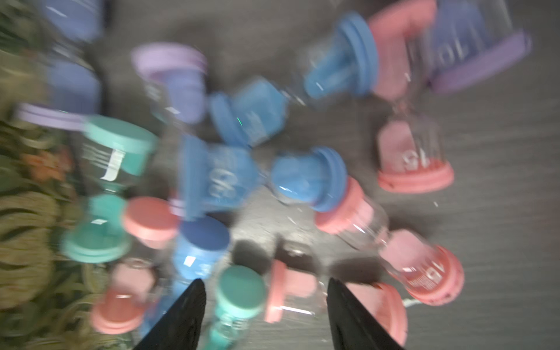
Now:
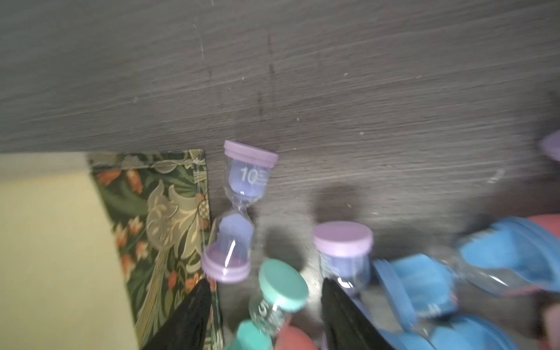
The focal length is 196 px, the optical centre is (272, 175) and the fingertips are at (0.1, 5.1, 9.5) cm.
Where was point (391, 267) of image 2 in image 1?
[226, 97]
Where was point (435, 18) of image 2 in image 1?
out of view
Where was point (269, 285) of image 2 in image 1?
[92, 125]
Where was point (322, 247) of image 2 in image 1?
[139, 58]
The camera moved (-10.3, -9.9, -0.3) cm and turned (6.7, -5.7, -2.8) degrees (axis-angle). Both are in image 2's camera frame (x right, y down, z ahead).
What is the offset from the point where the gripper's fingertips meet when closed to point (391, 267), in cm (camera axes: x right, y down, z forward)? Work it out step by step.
Match in image 1: (226, 97)
Lens distortion: small
Corrected for the turn = (226, 97) rotated by (-6.7, 5.7, 2.8) degrees = (251, 122)
Parallax in y = 122 - 267 = -145 px
Pixels from centre = 122 - 175 = -53 px
Depth = (focal length × move down - pixels from centre × move ahead) / parallax = (196 × (-9.9) - (-53) × (-0.3)) / (-145) = (-1940.4 - 15.9) / (-145) = -1956.3 / (-145) = 13.5 cm
Right of the camera ≈ 8.2 cm
Down from the camera ≈ 5.9 cm
Offset = (right, down, depth) - fingertips = (8.2, 5.9, 13.5) - (0.1, 5.1, 9.5) = (8.1, 0.8, 4.0) cm
Between the fingers? no
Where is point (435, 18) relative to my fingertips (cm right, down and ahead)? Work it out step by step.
Match in image 1: out of view, so can't triangulate
Estimated depth ≈ 14.3 cm
Right of the camera ≈ 11.9 cm
Down from the camera ≈ -10.7 cm
Offset = (right, down, depth) - fingertips = (11.9, -10.7, 14.3) - (0.1, 5.1, 9.5) = (11.8, -15.8, 4.8) cm
Between the fingers? no
